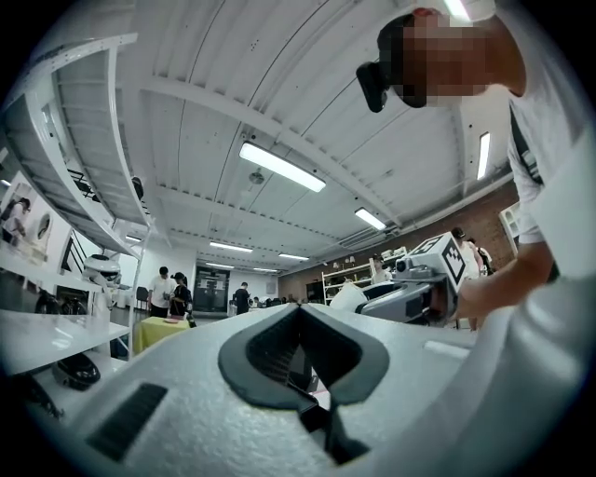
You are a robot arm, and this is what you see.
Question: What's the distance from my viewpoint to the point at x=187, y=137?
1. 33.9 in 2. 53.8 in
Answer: 2

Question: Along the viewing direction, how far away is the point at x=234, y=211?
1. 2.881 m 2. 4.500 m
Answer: 1

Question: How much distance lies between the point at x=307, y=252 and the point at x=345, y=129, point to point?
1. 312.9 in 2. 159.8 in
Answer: 2

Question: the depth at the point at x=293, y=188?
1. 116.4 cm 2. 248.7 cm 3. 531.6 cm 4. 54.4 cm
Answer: 2

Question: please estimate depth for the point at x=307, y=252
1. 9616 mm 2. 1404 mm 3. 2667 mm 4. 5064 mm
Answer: 4

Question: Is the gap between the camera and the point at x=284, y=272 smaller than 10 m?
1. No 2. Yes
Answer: 2

